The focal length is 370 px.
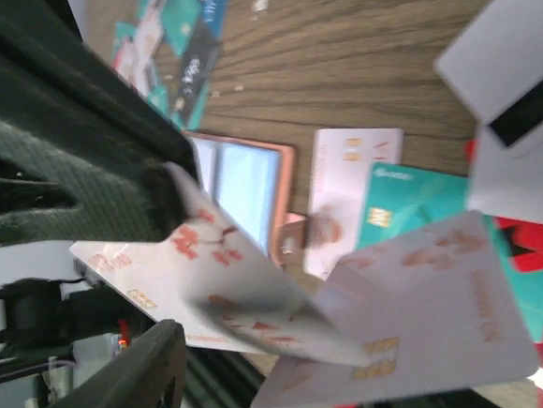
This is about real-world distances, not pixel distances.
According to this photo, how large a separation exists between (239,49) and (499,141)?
7.65 inches

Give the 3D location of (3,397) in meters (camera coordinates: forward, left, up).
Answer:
(1.199, 0.906, -0.652)

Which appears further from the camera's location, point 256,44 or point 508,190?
point 256,44

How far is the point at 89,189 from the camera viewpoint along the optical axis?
0.06 metres

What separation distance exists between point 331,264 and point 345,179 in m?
0.05

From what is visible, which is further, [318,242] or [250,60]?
[250,60]

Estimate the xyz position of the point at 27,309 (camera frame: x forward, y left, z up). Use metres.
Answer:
(0.403, 0.276, -0.119)

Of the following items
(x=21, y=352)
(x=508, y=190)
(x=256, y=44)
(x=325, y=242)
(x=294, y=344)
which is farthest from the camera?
(x=21, y=352)

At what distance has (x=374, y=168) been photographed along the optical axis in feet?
0.60

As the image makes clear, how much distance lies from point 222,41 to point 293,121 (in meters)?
0.11

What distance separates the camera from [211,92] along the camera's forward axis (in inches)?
11.89

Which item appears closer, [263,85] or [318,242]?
[318,242]

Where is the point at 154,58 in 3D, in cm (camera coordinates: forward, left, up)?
(38.6, 12.4, 15.4)

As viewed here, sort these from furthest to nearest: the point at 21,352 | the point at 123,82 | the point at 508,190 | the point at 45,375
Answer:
the point at 45,375, the point at 21,352, the point at 508,190, the point at 123,82

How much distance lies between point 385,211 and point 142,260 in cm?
12.7

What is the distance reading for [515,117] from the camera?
13.2 centimetres

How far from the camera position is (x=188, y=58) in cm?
33.0

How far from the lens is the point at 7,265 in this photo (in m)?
0.67

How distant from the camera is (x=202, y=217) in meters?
0.07

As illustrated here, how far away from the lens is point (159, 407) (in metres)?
0.08

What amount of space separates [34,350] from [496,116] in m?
0.49

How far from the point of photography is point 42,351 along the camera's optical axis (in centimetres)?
41.6

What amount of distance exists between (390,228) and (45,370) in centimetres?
83.7
